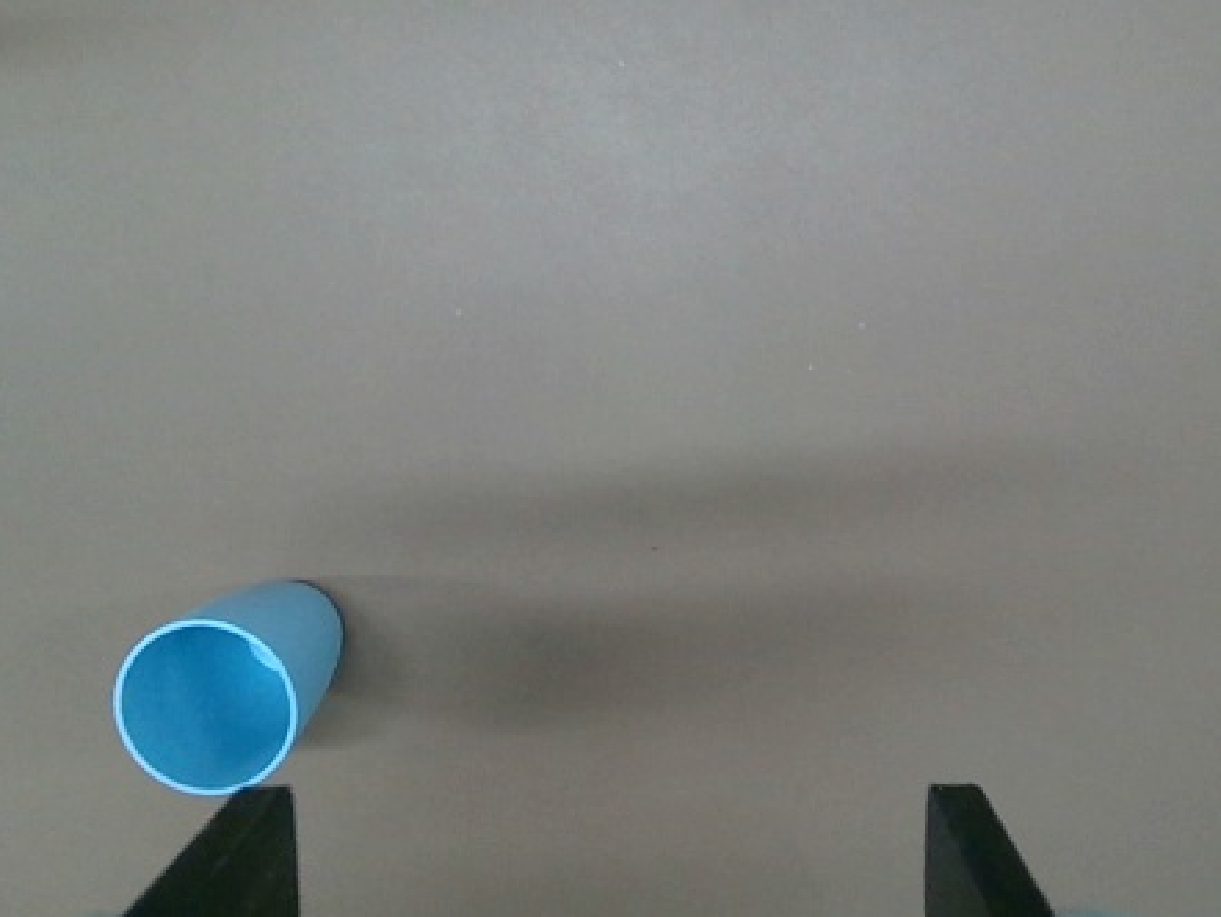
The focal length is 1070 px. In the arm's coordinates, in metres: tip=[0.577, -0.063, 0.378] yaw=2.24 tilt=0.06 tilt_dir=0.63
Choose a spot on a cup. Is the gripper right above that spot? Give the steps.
Cup: pixel (216, 689)
Going straight down, the gripper lands at: (664, 414)
Gap right in the image ~ -0.222 m
Gap up in the image ~ -0.125 m
Image right, in the arm's axes = (cos(yaw), sin(yaw)) = (cos(2.24), sin(2.24)) = (-0.620, 0.784)
Image up, in the arm's axes = (-sin(yaw), cos(yaw)) = (-0.784, -0.620)
Move = gap right * image right + gap up * image up = -0.222 * (-0.620, 0.784) + (-0.125) * (-0.784, -0.620) = (0.236, -0.097) m
New position = tip + move = (0.577, -0.063) + (0.236, -0.097) = (0.813, -0.160) m
Distance to move = sqrt(0.236**2 + (-0.097)**2) = 0.255 m
Lined up (within 0.02 m)? 0.255 >= 0.02, so no
